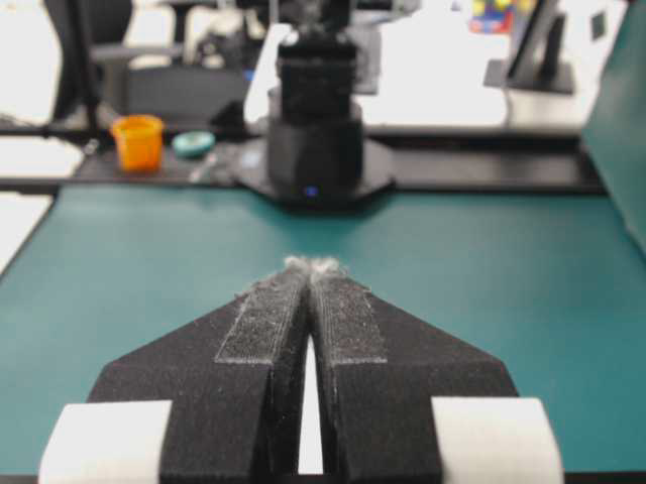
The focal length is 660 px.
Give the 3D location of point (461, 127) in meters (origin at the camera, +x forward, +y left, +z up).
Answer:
(0.979, -0.213, 0.185)

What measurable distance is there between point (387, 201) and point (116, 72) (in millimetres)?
974

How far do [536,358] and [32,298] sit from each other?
1.567 ft

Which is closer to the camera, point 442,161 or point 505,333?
point 505,333

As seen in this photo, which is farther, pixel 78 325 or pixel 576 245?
pixel 576 245

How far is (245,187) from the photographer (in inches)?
32.83

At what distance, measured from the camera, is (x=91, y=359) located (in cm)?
56.8

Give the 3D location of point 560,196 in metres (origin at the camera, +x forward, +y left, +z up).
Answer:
(0.850, -0.313, 0.072)

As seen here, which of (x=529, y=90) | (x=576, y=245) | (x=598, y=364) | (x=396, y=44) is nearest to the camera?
(x=598, y=364)

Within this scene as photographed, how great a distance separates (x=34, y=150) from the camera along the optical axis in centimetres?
90.8

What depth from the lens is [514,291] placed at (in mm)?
661

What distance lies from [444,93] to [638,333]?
0.62 metres

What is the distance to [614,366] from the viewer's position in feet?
1.86

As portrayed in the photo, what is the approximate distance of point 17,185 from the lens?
81.6 cm

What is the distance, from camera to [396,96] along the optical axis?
1.09m

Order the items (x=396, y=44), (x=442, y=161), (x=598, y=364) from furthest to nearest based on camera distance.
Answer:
(x=396, y=44)
(x=442, y=161)
(x=598, y=364)

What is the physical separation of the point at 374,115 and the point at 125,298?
1.716ft

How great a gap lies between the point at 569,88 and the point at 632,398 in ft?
2.49

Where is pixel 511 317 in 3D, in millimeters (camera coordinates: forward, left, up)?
(625, -183, -63)

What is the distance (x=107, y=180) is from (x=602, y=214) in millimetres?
621

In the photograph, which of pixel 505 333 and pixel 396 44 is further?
pixel 396 44

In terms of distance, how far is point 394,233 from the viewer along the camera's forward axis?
0.76m

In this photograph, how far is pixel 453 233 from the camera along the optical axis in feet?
2.49
